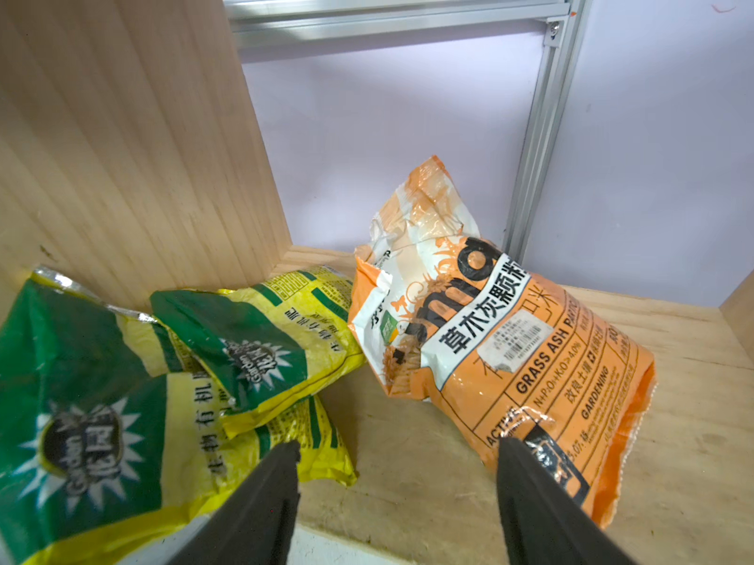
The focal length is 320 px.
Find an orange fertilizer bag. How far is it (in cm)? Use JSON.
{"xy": [510, 352], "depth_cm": 16.0}
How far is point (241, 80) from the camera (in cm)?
22.7
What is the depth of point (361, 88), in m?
0.353
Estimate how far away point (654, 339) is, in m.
0.232
